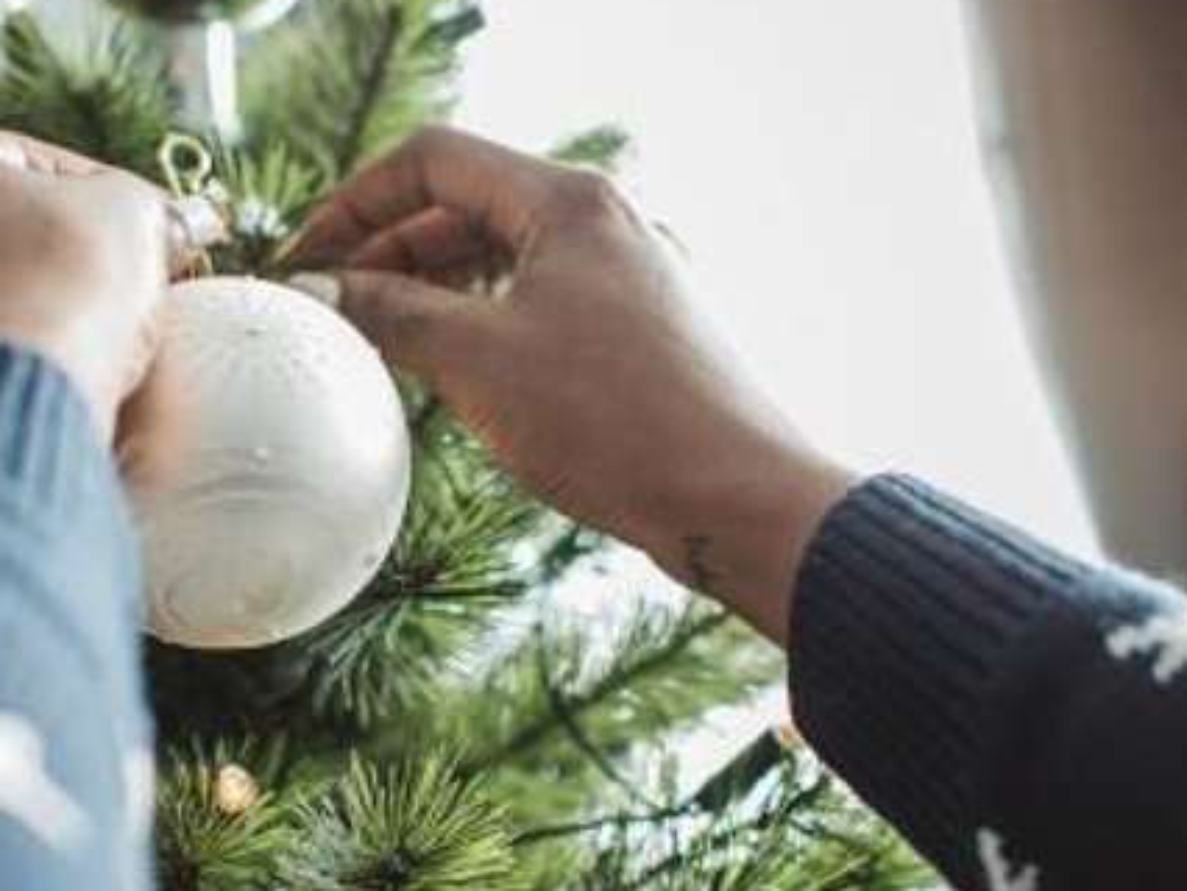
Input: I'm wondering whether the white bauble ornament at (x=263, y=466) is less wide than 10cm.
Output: Yes.
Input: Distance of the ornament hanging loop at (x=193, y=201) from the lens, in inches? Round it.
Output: ~32in.
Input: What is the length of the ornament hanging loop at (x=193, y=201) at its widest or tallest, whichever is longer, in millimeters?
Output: ~32mm.
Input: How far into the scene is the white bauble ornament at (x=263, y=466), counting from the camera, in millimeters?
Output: ~749mm.
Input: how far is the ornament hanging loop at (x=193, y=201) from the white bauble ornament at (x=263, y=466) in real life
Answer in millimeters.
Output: ~93mm.
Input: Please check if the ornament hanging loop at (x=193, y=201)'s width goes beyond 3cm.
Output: No.
